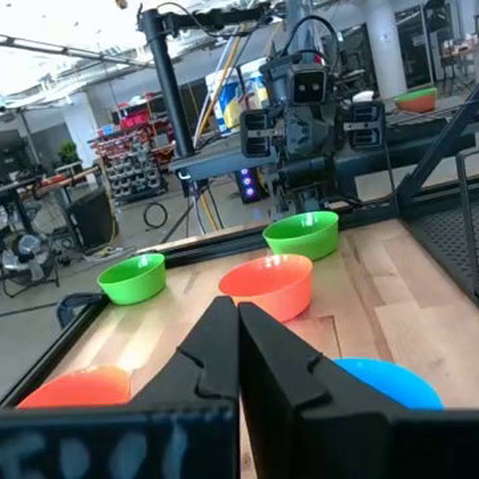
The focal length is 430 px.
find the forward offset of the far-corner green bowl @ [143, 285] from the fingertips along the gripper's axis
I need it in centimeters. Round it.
Around 37 centimeters forward.

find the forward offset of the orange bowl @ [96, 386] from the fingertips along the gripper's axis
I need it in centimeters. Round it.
Around 20 centimeters forward.

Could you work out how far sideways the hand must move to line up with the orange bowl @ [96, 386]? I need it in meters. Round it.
0.10 meters left, approximately.

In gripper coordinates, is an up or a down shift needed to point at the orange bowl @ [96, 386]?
Move the gripper down.

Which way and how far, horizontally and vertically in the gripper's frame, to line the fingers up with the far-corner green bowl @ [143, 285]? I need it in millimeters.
You'd move 82 millimeters left and 167 millimeters down.

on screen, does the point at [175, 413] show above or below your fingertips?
The point at [175, 413] appears below the fingertips in the image.

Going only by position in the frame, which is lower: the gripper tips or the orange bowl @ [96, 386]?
In the frame, the orange bowl @ [96, 386] appears lower than the gripper tips.

